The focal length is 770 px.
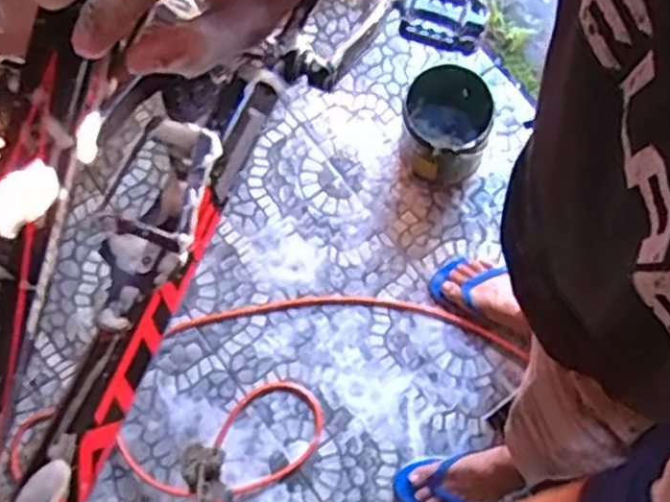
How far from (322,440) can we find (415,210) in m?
0.48

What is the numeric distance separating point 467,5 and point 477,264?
27.32 inches

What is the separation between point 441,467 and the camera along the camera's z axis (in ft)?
4.46

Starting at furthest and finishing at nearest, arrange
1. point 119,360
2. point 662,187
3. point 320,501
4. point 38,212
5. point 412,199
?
point 412,199 → point 320,501 → point 119,360 → point 38,212 → point 662,187

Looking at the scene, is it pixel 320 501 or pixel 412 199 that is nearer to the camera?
pixel 320 501

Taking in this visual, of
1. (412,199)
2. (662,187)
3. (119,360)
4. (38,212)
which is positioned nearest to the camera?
(662,187)

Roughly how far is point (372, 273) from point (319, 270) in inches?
4.19

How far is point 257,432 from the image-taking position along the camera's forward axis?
1.43 meters

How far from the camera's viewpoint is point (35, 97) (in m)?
0.39

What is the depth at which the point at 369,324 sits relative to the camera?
1478mm

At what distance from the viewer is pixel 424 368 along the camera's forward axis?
145.5cm

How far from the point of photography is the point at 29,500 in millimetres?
537

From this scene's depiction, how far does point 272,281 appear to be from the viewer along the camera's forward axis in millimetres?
1517

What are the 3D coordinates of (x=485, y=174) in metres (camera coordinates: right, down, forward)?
(0.305, -0.156, 1.550)

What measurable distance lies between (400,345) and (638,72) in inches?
47.06

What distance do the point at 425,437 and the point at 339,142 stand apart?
61.7 cm

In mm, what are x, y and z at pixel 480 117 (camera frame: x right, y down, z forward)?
(270, -247, 1417)

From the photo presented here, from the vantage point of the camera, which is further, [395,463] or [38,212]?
[395,463]

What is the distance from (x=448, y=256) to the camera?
1.51 metres

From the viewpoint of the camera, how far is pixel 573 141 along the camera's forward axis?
39.8 centimetres

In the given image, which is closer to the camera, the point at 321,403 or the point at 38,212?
the point at 38,212

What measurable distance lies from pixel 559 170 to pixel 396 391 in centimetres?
105.9

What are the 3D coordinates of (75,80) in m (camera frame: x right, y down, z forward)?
(-0.129, -0.085, 0.390)
